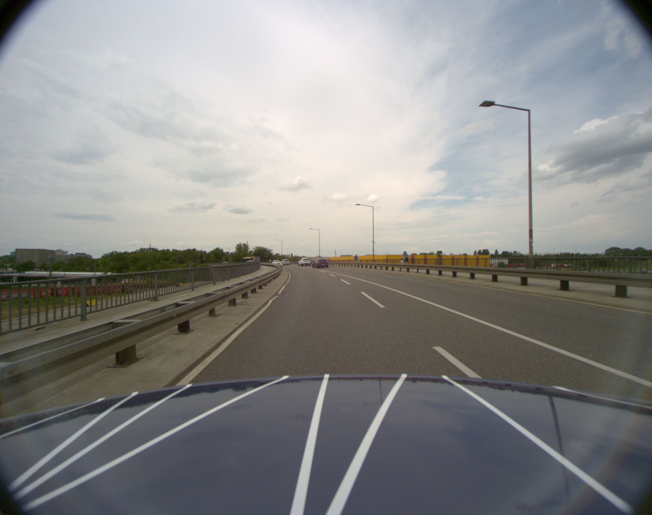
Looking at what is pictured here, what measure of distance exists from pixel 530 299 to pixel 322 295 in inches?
284

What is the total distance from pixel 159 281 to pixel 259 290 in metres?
4.09

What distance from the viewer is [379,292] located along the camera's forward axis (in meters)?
10.2

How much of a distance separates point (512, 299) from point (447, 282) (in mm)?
4421

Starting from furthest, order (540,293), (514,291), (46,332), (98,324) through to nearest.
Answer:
1. (514,291)
2. (540,293)
3. (98,324)
4. (46,332)

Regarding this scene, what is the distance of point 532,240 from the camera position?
11391 millimetres

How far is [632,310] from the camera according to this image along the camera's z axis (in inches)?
212

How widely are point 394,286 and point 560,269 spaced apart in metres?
6.97

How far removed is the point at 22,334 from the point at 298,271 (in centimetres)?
2369

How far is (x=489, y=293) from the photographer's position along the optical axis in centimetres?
877

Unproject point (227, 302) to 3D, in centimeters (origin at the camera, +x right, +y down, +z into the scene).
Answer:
(-265, 113, 607)

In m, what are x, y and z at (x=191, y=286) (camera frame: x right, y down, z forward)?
(-5.87, 1.14, 9.88)

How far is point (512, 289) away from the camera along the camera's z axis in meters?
8.91

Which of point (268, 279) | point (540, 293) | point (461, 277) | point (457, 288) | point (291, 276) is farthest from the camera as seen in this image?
point (291, 276)

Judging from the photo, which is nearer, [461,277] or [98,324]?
[98,324]

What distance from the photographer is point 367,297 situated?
899 cm

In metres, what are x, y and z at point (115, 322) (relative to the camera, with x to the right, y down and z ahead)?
(-5.33, 1.55, 5.76)

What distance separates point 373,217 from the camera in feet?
105

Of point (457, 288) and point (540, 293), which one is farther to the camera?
point (457, 288)

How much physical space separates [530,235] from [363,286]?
8.68 m

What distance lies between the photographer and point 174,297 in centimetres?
917

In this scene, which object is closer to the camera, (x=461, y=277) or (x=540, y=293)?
(x=540, y=293)

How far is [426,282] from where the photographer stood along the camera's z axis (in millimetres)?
12701
